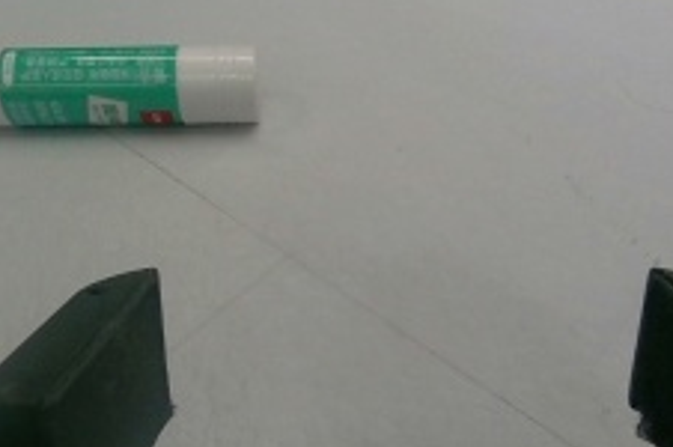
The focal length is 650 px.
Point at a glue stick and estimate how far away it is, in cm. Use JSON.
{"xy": [144, 84], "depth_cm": 20.7}
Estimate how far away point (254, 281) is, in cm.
18.0
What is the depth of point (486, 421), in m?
0.155
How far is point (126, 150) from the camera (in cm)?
21.4
